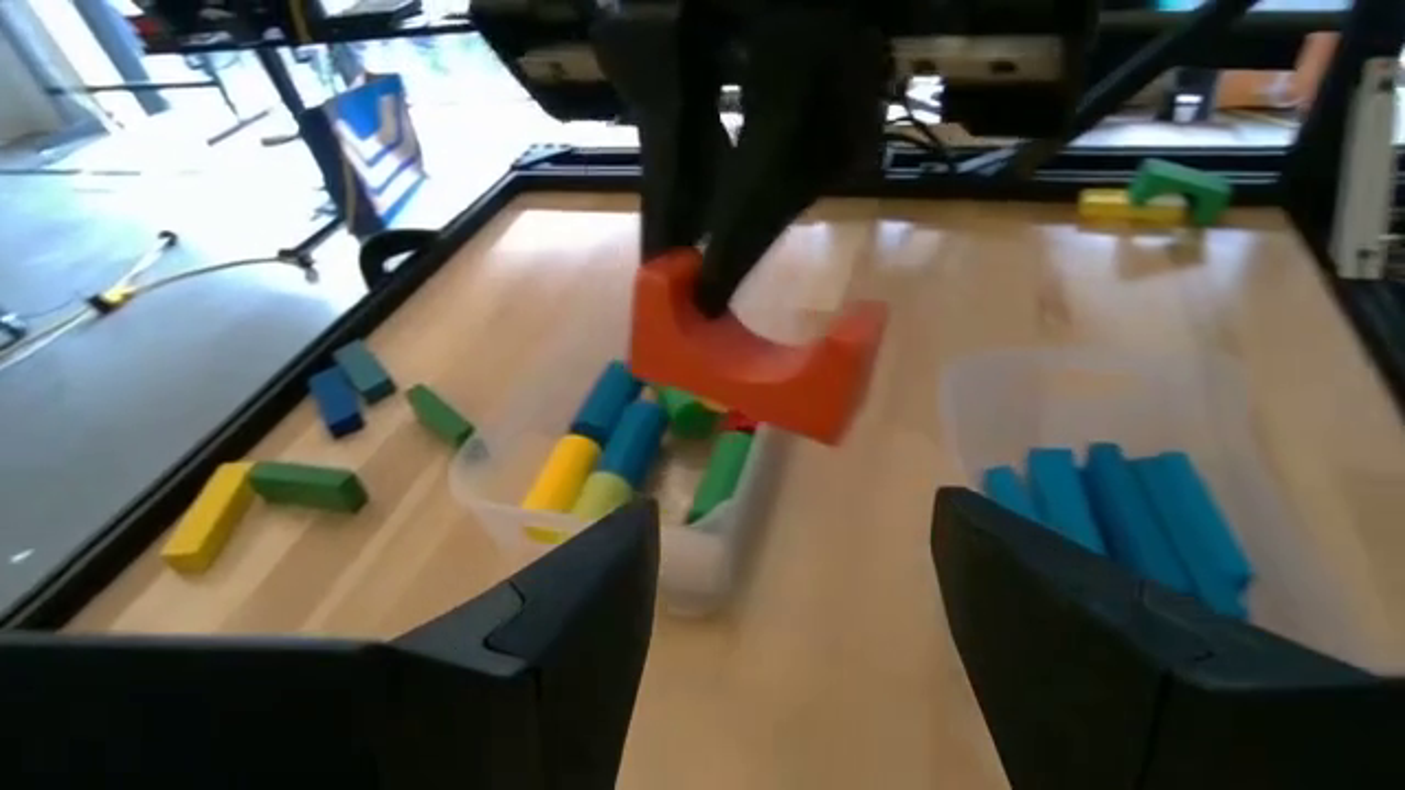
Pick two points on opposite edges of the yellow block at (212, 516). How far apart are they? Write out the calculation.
Real size: about 7.5 cm
Opposite edges: (178, 569), (248, 463)
Size in pixels = sqrt((248 - 178)^2 + (569 - 463)^2) = 127 px
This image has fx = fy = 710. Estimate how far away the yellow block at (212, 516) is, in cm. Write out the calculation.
Distance from the camera = focal length * real size / size in pixels = 710 * 7.5 / 127 = 41.9 cm
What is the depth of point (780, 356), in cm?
18.9
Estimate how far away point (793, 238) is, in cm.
63.7
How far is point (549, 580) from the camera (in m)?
0.072
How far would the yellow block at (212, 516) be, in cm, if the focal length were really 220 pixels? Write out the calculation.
Distance from the camera = focal length * real size / size in pixels = 220 * 7.5 / 127 = 13.0 cm
